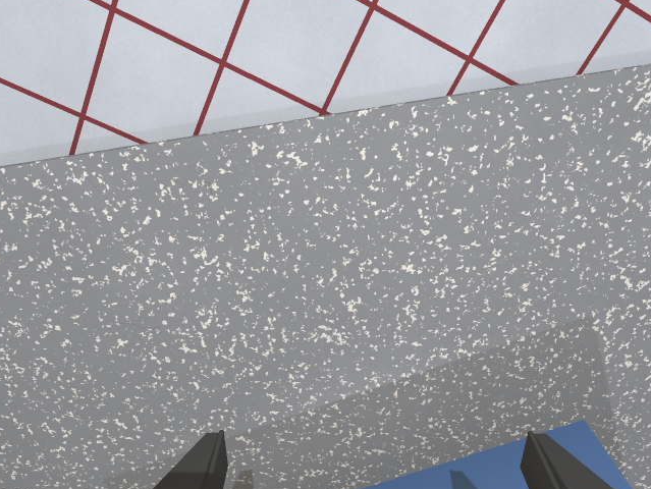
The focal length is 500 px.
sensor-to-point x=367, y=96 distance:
14.2 cm
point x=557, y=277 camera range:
16.7 cm
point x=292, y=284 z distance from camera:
16.4 cm
